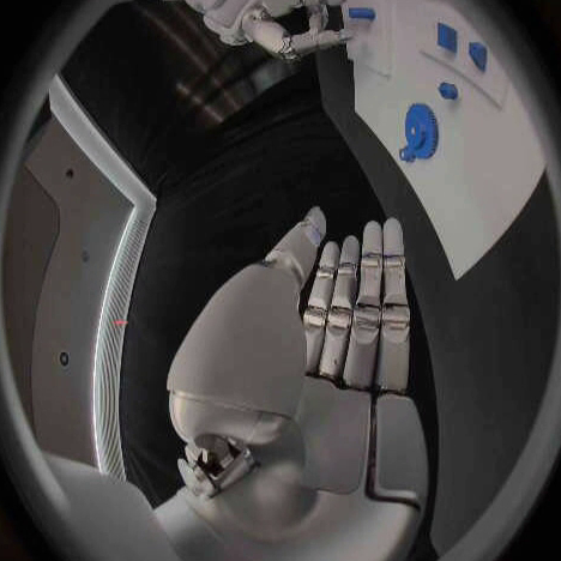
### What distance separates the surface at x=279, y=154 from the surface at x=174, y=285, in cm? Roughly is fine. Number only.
108

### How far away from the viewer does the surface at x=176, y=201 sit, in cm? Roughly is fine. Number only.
137

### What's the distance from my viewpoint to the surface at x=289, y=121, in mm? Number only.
1168

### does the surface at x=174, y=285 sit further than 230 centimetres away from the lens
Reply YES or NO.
NO

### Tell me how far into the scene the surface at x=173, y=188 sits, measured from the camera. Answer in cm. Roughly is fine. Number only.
151

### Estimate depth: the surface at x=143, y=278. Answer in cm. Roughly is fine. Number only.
122

